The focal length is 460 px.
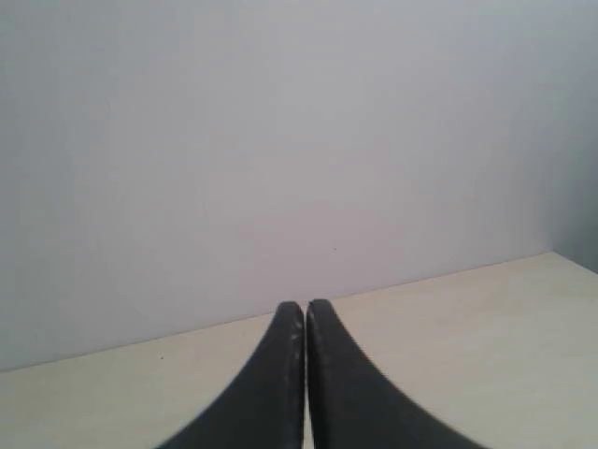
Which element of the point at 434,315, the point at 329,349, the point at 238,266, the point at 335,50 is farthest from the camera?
the point at 238,266

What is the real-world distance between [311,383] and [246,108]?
1.764 ft

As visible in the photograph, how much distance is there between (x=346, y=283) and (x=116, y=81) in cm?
42.4

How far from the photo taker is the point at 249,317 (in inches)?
27.44

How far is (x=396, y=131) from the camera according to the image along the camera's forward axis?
2.073ft

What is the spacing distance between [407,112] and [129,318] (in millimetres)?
495

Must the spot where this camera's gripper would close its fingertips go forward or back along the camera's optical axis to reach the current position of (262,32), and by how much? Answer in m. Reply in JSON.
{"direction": "forward", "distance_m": 0.438}

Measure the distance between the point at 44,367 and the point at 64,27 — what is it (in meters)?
0.461

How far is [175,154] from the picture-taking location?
624 mm

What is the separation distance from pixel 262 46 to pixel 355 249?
315 mm

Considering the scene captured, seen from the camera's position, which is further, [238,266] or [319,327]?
[238,266]

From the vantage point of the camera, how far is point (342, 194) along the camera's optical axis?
2.156 feet

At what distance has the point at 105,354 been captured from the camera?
2.178 feet

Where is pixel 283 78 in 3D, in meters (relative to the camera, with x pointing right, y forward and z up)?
(-0.017, 0.586, 0.163)

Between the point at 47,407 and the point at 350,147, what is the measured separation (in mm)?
505

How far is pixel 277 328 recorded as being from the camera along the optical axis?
0.109 metres

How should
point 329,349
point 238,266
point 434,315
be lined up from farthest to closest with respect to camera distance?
point 238,266 → point 434,315 → point 329,349

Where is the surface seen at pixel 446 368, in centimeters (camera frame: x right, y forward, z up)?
(16.6, 51.6, -18.0)

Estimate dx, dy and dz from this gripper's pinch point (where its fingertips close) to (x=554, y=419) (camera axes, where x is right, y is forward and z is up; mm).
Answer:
(232, 302, -160)

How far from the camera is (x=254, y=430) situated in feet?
0.222

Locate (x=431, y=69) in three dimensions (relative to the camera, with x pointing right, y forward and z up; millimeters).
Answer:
(175, 603, 177)

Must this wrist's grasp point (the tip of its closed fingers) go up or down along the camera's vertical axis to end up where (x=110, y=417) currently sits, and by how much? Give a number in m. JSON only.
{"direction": "down", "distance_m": 0.205}

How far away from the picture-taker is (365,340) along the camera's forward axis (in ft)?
1.949

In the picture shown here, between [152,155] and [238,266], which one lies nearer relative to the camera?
[152,155]

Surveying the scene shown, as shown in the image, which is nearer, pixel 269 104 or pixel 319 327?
pixel 319 327

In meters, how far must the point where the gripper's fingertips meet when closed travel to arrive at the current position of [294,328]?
0.014

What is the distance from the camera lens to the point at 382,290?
716 millimetres
